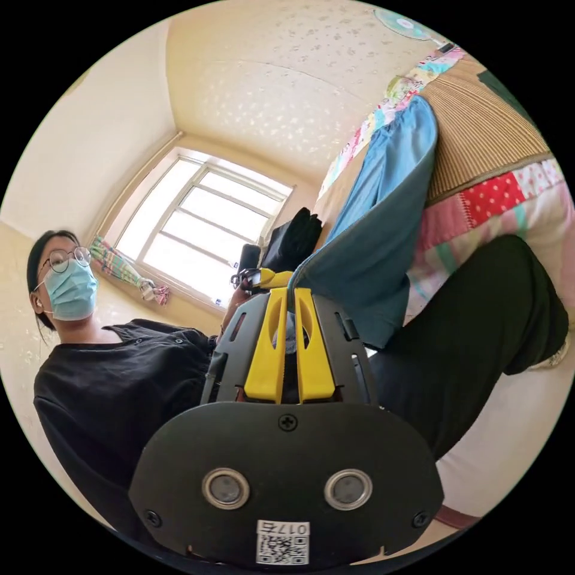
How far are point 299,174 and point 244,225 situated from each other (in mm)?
1150

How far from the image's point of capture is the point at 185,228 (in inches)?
77.49

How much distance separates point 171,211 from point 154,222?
0.313 metres

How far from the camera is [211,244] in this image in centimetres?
202.3

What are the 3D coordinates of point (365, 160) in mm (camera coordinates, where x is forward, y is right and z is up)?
(652, 417, 706)

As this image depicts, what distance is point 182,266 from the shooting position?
6.258 feet

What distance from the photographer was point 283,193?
7.393ft

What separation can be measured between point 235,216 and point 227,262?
695 millimetres

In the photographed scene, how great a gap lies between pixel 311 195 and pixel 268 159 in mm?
879

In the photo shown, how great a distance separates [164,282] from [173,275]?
18.9cm

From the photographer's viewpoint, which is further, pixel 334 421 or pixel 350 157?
pixel 350 157

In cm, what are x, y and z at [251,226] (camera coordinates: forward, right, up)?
(217.3, -47.4, 93.9)

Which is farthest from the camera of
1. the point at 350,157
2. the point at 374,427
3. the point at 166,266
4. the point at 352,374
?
the point at 166,266

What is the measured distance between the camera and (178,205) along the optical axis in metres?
1.942

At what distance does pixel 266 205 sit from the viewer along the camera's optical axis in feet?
7.458

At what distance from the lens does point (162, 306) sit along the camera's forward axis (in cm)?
164.0

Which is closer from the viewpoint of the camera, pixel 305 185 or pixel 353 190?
pixel 353 190

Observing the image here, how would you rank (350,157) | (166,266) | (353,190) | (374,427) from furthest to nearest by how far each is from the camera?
(166,266) > (350,157) > (353,190) > (374,427)

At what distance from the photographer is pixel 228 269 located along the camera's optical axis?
6.667 ft

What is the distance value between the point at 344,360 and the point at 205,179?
3030 millimetres

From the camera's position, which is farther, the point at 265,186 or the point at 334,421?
the point at 265,186

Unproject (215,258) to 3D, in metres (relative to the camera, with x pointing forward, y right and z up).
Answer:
(2.002, -0.908, 0.465)

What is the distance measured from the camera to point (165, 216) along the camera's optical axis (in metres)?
1.884
